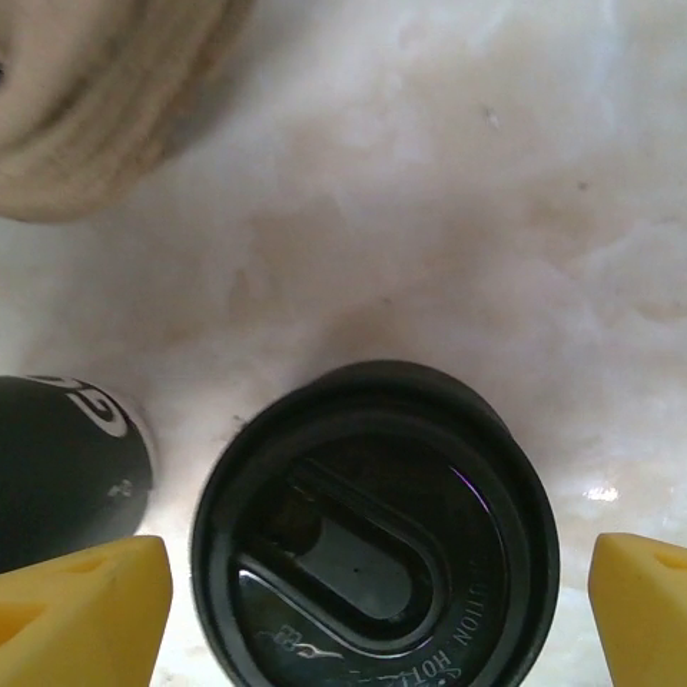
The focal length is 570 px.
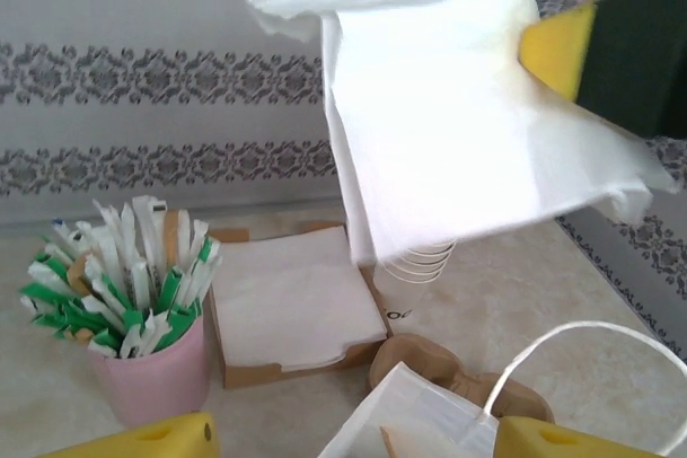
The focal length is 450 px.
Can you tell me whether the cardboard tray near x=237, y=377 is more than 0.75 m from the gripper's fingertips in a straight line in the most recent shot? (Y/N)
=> N.
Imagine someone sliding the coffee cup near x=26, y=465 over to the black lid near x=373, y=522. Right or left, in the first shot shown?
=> Right.
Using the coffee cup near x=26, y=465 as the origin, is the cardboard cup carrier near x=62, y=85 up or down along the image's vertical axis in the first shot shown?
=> Up.
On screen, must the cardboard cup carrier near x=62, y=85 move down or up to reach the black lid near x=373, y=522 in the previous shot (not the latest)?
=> Down.
